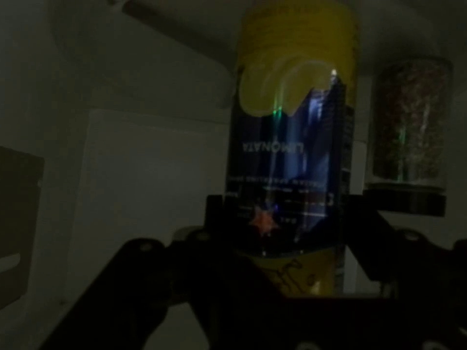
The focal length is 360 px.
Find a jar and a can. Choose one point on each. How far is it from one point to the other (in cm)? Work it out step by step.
Jar: at (410, 126), depth: about 19.9 cm
Can: at (290, 146), depth: about 14.3 cm
Gap in the image plane: about 8.0 cm
Depth gap = 19.9 - 14.3 = 5.6 cm
Straight-line distance = sqrt(gap in the image plane^2 + depth gap^2) = sqrt(8.0^2 + 5.6^2) = 9.8 cm
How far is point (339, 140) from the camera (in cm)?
14.7
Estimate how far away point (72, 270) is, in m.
0.417
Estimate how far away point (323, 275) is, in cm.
14.3
